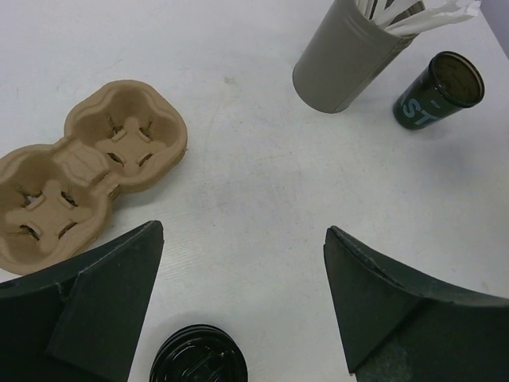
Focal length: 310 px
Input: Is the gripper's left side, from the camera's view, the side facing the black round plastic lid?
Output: Yes.
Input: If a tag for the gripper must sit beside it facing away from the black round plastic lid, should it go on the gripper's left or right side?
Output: Right.
